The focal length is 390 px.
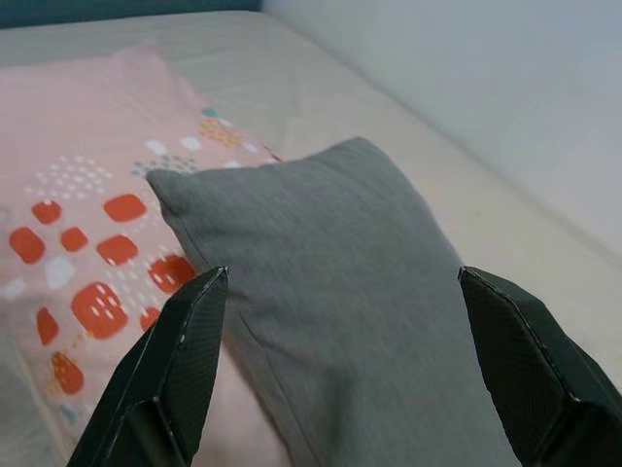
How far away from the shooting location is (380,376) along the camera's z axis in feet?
0.793

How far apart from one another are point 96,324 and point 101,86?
305mm

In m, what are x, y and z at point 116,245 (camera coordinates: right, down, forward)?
(-0.164, 0.015, 0.327)

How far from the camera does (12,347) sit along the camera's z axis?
0.319 m

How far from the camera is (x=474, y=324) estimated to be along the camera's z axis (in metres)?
0.104

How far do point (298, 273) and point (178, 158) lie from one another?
0.230m

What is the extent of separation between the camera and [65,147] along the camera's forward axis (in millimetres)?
383

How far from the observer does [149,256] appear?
325 millimetres

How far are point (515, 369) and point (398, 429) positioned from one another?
0.569ft

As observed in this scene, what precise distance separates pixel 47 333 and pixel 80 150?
7.03 inches

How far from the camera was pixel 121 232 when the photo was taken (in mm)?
335

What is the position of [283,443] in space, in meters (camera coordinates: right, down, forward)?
(-0.020, 0.152, 0.277)

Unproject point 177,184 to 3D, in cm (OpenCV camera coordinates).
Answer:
(-8.1, -2.6, 23.6)

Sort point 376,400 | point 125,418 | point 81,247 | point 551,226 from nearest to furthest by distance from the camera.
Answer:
point 125,418
point 376,400
point 81,247
point 551,226

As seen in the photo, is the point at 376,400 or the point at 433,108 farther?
the point at 433,108

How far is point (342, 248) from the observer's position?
267 mm

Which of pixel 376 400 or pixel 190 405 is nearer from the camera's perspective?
pixel 190 405

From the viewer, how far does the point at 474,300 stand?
105mm

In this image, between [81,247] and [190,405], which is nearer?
[190,405]

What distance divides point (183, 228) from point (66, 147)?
230 millimetres

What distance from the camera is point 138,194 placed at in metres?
0.361

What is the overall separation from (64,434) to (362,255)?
248 mm

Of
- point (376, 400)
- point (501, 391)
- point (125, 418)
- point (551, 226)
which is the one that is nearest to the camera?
point (125, 418)
